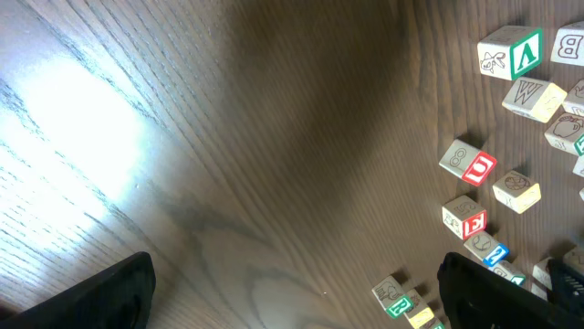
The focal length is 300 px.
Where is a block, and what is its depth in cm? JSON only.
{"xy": [509, 49], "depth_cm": 22.5}
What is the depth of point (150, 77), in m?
0.19
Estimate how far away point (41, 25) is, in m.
0.16
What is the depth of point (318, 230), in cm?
29.1
